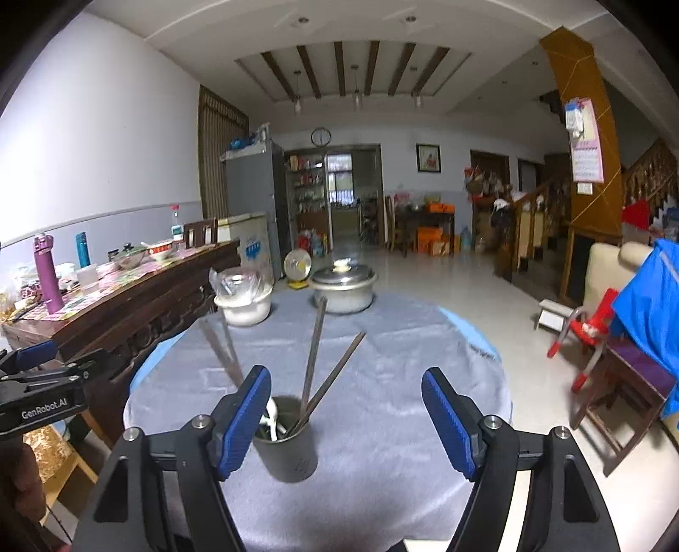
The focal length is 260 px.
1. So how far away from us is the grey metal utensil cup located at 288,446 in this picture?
about 24.8 centimetres
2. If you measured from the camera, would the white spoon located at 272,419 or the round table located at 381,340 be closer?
the white spoon
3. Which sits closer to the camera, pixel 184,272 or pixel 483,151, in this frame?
pixel 184,272
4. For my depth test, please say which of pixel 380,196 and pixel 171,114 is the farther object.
pixel 380,196
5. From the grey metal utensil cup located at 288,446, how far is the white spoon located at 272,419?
about 3.9 centimetres
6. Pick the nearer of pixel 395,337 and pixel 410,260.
pixel 395,337
